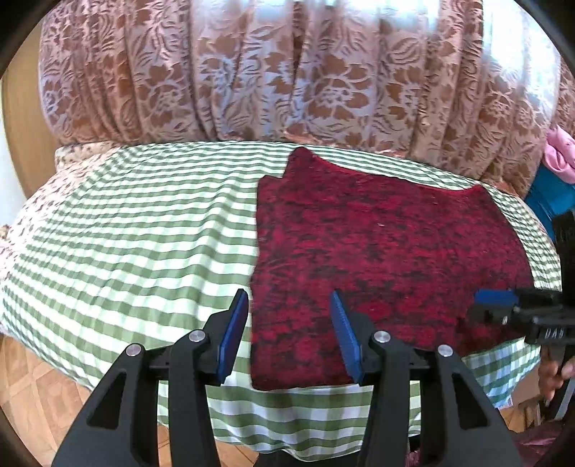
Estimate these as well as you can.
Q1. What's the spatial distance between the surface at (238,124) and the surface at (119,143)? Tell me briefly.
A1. ~0.419 m

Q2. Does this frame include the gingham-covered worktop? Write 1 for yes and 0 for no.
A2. 1

